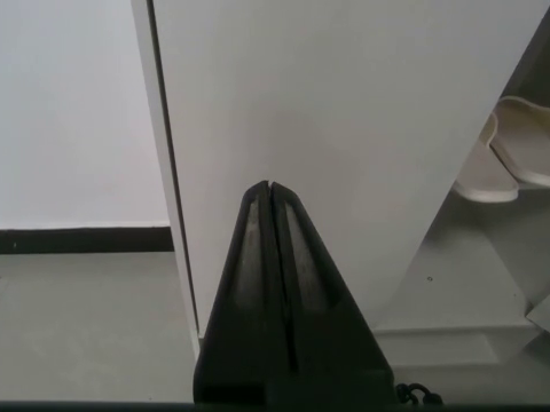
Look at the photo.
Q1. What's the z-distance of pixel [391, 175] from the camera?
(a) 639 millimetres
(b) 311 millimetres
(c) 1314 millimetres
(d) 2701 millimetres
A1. b

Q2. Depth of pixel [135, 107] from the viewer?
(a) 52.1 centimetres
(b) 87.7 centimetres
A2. a

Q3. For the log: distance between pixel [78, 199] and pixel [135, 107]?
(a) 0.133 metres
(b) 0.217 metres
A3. b

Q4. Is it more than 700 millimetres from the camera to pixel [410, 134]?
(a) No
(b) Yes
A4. a

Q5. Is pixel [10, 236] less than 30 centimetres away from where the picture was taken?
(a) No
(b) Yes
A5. a

